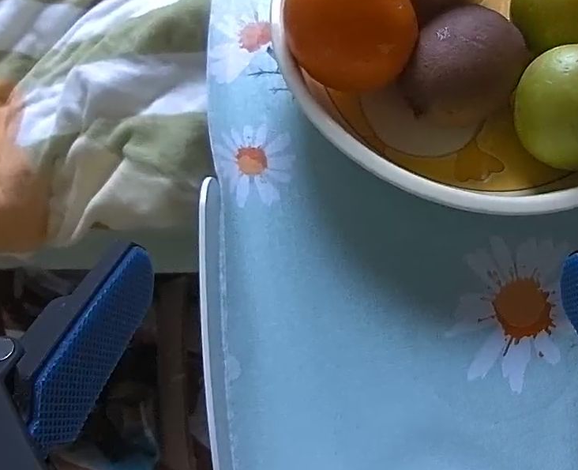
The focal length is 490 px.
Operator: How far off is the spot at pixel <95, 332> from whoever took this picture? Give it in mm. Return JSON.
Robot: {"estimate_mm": 93}
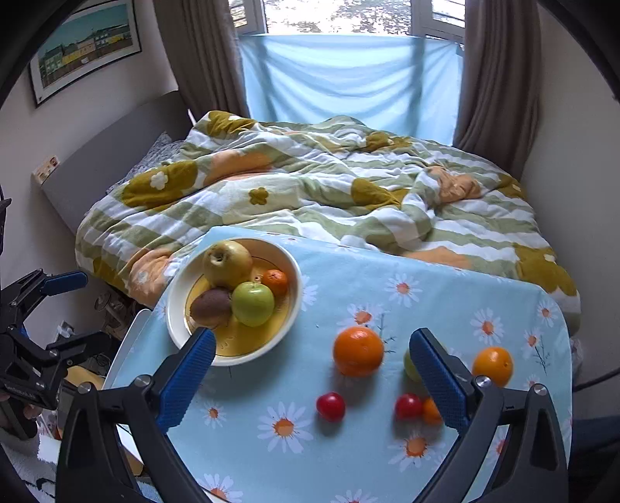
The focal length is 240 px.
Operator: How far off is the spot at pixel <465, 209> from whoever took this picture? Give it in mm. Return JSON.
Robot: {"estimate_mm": 687}
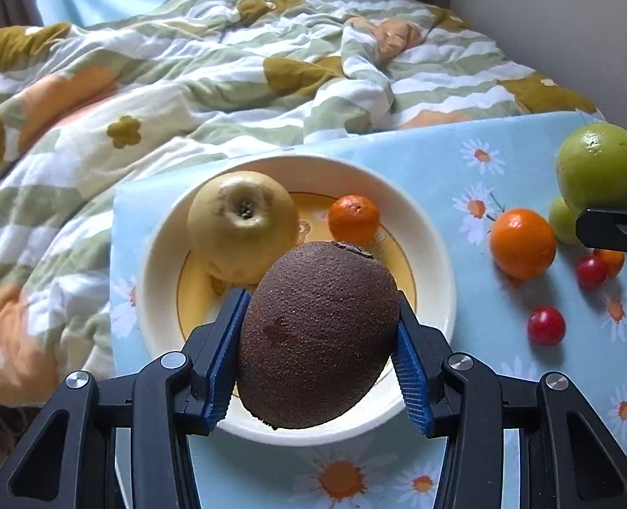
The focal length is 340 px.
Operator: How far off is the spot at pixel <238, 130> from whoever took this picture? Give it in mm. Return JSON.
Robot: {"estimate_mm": 543}
